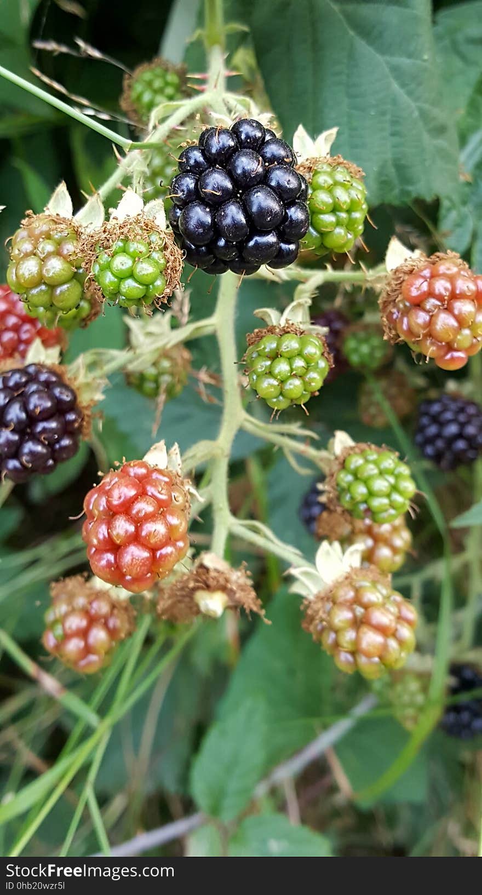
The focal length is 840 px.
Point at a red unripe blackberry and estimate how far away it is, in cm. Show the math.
Location: (136, 525)
Edge pixels: (121, 585), (149, 464)
Apparent size = √((149 − 121)² + (585 − 464)²) = 124 px
Real size ≈ 1.7 cm
Depth = focal length × real size ÷ apparent size = 840 × 1.7 ÷ 124 = 11.5 cm
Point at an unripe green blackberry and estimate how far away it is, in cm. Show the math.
Location: (50, 272)
Edge pixels: (31, 214), (69, 328)
Apparent size = √((69 − 31)² + (328 − 214)²) = 120 px
Real size ≈ 1.7 cm
Depth = focal length × real size ÷ apparent size = 840 × 1.7 ÷ 120 = 11.9 cm
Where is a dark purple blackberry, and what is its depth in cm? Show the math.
Location: (239, 200)
Edge pixels: (237, 122), (241, 272)
Apparent size = √((241 − 237)² + (272 − 122)²) = 150 px
Real size ≈ 2.0 cm
Depth = focal length × real size ÷ apparent size = 840 × 2.0 ÷ 150 = 11.2 cm
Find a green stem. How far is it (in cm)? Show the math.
Location: (227, 410)
Edge pixels: (219, 555), (230, 273)
Apparent size = √((230 − 219)² + (555 − 273)²) = 282 px
Real size ≈ 4.8 cm
Depth = focal length × real size ÷ apparent size = 840 × 4.8 ÷ 282 = 14.3 cm
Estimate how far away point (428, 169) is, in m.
0.16
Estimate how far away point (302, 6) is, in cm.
16.3
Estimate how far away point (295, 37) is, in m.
0.16
